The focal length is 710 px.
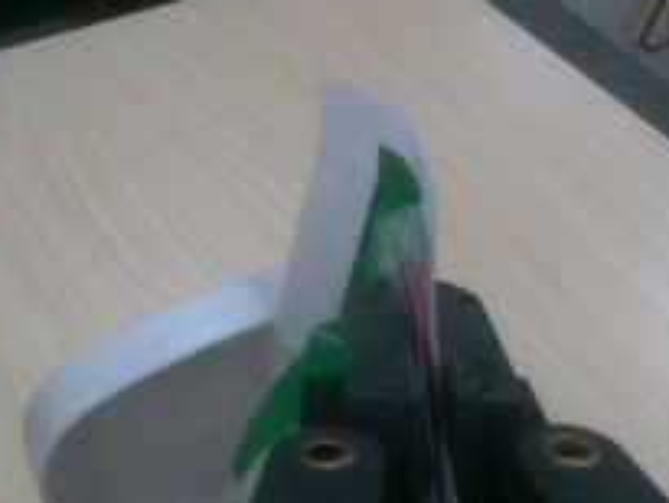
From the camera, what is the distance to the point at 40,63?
44.2 cm

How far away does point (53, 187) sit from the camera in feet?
1.25

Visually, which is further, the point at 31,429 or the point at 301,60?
the point at 301,60

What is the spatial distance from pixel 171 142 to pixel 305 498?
36.9 centimetres

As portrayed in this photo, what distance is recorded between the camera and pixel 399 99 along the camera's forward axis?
454mm

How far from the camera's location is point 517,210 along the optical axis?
40.3 centimetres

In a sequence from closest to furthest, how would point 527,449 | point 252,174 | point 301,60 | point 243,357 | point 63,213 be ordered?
point 527,449 → point 243,357 → point 63,213 → point 252,174 → point 301,60

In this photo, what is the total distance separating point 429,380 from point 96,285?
0.29 metres

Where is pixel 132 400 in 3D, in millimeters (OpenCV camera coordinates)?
(-36, 26, 124)

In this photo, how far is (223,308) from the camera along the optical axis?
12.9 centimetres

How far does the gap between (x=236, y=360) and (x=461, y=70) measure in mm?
401

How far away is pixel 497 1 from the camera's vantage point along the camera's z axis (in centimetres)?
173.0

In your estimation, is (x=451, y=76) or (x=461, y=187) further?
(x=451, y=76)

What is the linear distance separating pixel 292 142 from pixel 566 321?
184 mm

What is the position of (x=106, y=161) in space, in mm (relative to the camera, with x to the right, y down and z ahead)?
(-126, -49, 396)

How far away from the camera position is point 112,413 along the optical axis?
0.403ft

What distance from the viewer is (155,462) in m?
0.14

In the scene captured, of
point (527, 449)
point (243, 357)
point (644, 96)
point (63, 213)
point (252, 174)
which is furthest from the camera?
point (644, 96)

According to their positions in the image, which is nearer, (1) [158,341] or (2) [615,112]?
(1) [158,341]

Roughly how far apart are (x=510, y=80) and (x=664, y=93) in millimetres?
1258

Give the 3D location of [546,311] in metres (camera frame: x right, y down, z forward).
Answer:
(0.108, 0.031, 0.360)

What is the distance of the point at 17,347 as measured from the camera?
317 mm

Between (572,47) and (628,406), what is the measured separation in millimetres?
1466
